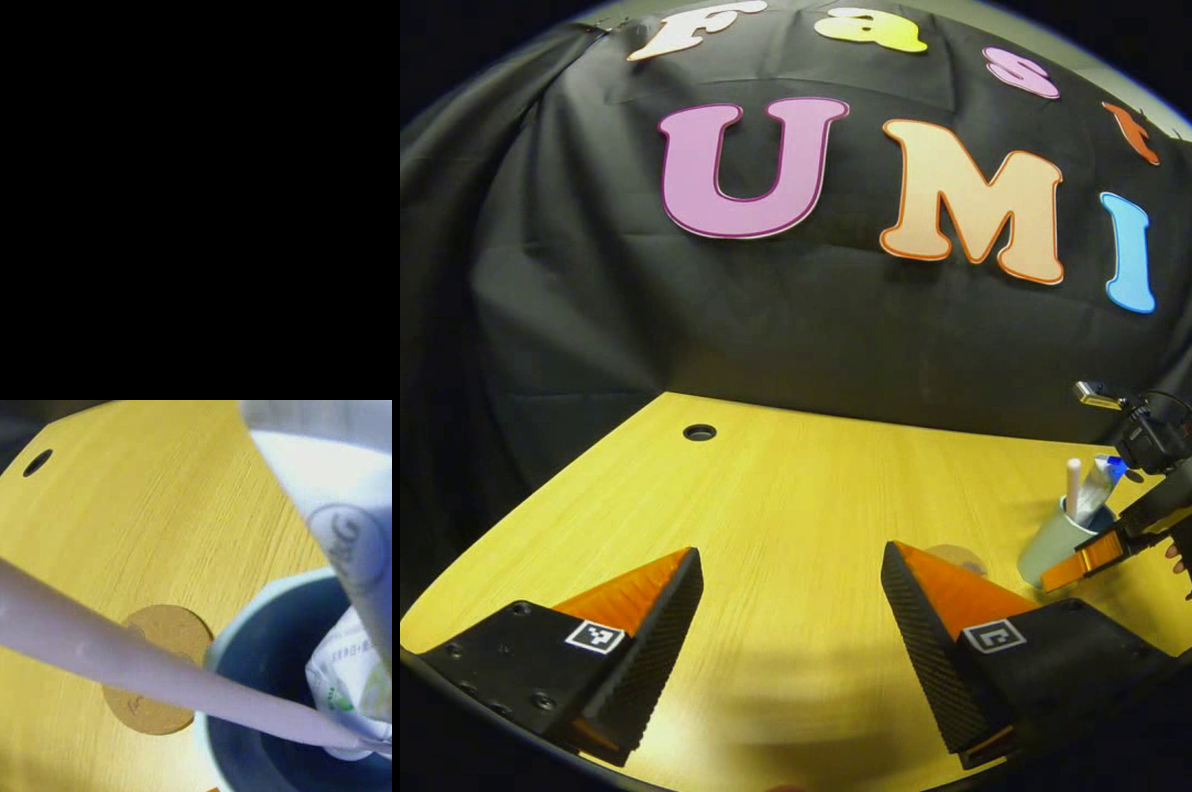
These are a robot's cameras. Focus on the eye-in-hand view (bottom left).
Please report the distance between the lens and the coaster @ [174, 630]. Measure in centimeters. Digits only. 19.8
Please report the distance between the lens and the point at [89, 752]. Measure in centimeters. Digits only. 20.3
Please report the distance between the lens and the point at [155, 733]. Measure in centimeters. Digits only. 18.0
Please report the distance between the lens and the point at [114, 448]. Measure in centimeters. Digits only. 34.7
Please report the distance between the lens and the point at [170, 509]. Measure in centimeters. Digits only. 25.0
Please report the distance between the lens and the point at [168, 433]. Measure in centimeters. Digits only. 31.0
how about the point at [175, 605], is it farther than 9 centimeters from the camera yes
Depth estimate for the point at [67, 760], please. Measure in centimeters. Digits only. 21.1
